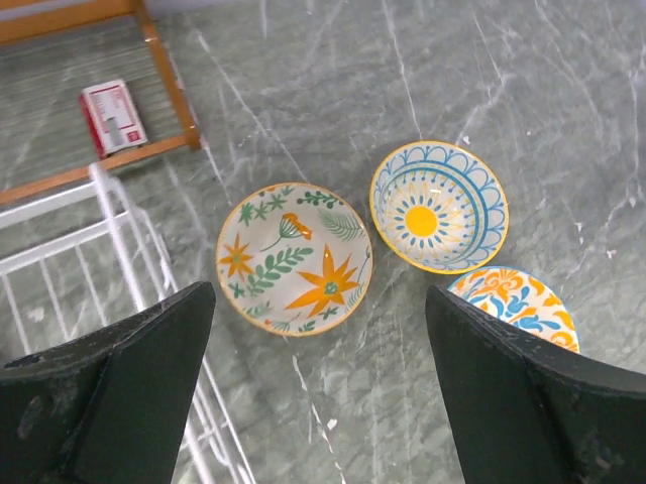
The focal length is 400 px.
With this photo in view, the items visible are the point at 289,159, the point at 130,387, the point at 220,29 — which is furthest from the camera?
the point at 220,29

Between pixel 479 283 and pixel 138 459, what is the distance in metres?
0.300

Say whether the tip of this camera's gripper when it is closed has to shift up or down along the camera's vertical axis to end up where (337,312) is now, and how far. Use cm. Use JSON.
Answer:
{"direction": "down", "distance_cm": 3.3}

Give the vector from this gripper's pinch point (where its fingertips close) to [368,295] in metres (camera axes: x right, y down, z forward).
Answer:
(0.042, 0.028, 0.212)

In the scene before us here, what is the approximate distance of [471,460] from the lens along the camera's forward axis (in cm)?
10.2

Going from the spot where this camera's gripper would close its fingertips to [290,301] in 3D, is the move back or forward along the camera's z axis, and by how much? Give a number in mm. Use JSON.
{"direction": "forward", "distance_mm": 191}

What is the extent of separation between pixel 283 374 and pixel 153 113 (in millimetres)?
278

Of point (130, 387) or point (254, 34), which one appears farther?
point (254, 34)

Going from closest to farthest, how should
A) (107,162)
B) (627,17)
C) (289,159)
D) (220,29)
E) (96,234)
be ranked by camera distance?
(96,234)
(107,162)
(289,159)
(220,29)
(627,17)

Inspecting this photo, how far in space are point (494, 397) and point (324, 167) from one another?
0.326 metres

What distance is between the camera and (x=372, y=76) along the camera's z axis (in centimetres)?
43.4

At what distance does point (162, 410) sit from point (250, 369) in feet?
0.765

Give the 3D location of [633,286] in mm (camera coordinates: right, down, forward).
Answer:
(315, 43, 396)

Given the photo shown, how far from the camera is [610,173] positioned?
434 millimetres

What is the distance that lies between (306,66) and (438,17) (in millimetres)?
182

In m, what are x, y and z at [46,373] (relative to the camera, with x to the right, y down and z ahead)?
(-0.046, 0.022, 0.066)

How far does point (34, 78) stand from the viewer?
0.382 m

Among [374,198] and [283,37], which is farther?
[283,37]

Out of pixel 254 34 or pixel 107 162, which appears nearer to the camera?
pixel 107 162

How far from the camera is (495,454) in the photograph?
88mm

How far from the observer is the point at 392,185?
368 millimetres

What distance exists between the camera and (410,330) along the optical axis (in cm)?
35.6

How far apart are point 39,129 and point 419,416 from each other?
433mm

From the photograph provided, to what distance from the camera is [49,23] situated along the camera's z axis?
0.377 metres

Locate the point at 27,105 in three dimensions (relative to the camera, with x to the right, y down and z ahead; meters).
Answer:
(-0.281, -0.133, 0.373)

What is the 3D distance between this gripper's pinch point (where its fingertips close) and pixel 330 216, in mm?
192

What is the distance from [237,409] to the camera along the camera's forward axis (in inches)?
12.58
